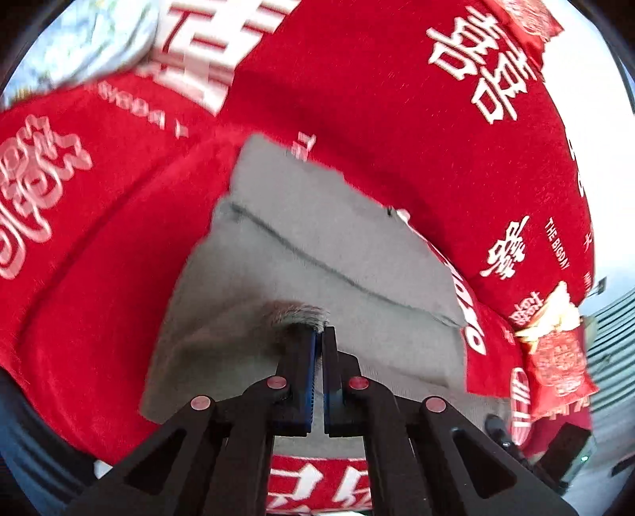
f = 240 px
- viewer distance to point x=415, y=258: 15.8 inches
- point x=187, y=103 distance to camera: 11.9 inches
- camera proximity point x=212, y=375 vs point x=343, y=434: point x=343, y=434
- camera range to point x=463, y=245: 19.8 inches
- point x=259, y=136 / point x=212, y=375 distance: 12.2 inches
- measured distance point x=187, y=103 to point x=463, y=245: 25.3 inches
